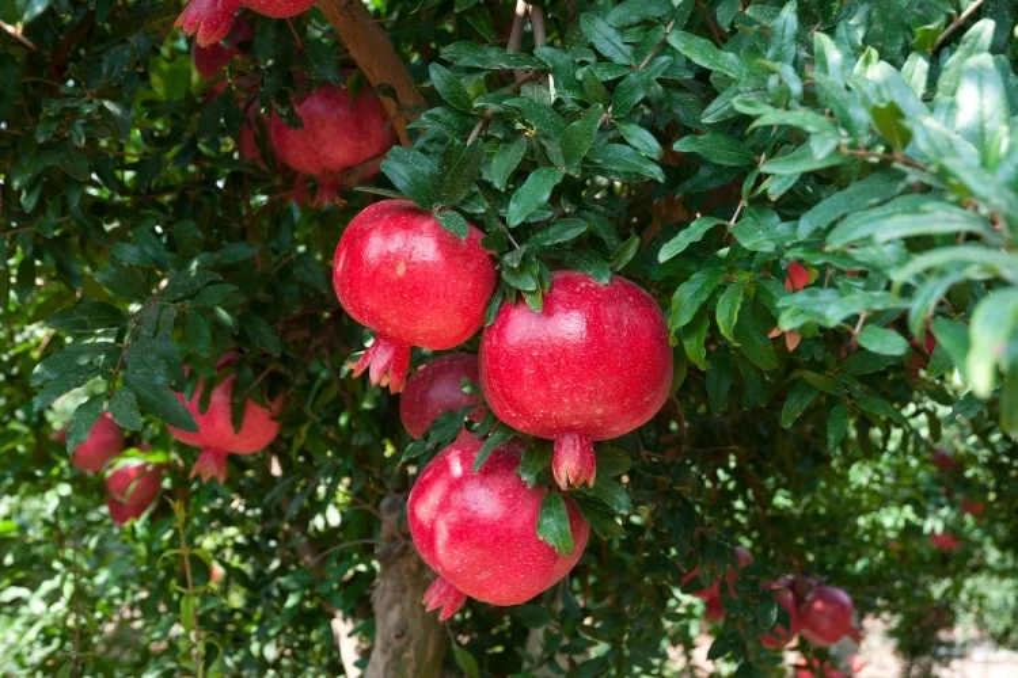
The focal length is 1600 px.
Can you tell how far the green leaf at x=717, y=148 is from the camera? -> 77.8 cm
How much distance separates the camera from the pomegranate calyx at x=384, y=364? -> 84.1 cm
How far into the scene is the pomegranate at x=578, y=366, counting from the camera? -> 77.3 cm
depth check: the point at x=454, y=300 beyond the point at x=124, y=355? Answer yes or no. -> No
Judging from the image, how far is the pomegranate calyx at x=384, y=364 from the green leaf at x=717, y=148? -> 20.7 cm
